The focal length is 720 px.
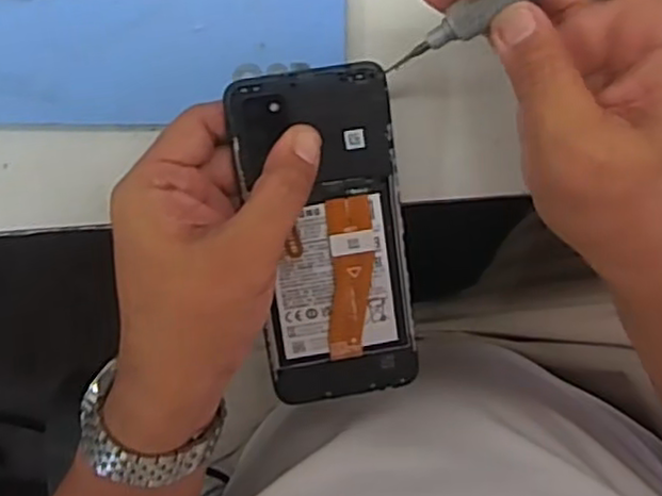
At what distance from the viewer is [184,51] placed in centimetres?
33.4

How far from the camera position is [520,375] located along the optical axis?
456mm

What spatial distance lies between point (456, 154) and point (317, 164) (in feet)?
0.24

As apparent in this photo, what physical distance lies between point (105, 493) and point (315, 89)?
0.719ft

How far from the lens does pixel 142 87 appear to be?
0.34 meters

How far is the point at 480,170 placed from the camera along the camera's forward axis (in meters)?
0.35

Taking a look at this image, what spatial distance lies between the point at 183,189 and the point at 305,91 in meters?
0.07

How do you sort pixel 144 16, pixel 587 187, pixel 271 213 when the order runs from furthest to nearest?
pixel 144 16 → pixel 271 213 → pixel 587 187

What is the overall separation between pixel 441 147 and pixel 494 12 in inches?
3.19

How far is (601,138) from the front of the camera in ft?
0.82

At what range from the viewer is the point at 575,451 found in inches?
15.62

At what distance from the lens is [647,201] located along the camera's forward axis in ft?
0.85

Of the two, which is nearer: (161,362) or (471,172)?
(161,362)

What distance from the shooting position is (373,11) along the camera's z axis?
33.5cm

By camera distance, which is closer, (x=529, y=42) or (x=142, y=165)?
(x=529, y=42)

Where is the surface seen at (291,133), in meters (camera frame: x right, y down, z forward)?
(-0.017, -0.050, 0.309)

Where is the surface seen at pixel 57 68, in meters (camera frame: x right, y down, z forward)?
(-0.129, -0.085, 0.337)

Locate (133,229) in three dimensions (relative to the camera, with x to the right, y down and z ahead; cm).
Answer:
(-8.1, -0.8, 29.6)

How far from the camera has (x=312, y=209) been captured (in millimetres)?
331

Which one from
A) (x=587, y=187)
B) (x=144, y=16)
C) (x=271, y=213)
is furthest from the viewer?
(x=144, y=16)

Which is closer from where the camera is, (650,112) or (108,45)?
(650,112)

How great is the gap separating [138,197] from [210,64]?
0.08m

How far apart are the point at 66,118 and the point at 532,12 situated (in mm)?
217
